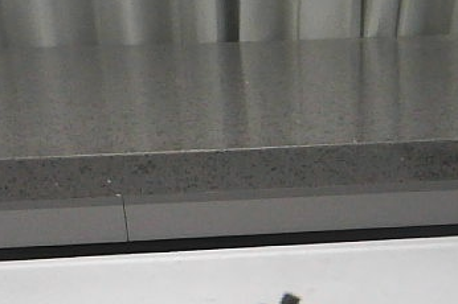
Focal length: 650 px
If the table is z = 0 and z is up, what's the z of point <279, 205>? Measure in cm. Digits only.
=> 3.7
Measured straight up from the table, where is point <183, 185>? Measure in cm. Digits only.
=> 6.6
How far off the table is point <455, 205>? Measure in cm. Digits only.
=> 2.7
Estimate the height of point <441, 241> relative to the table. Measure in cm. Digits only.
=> 0.0
